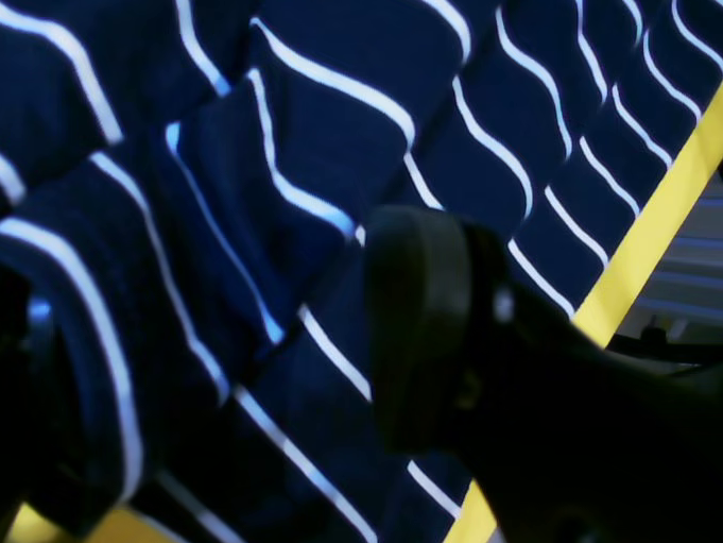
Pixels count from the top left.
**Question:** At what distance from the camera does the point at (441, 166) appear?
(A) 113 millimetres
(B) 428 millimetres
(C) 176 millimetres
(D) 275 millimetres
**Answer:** (C) 176 millimetres

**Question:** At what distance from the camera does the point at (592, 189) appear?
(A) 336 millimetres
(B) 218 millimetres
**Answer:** (B) 218 millimetres

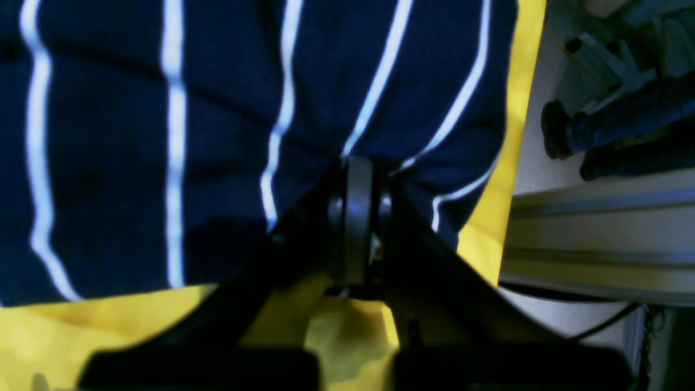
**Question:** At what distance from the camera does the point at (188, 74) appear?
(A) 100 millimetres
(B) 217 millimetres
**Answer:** (A) 100 millimetres

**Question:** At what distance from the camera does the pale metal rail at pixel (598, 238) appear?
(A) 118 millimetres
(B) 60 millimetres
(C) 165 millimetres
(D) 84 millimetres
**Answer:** (C) 165 millimetres

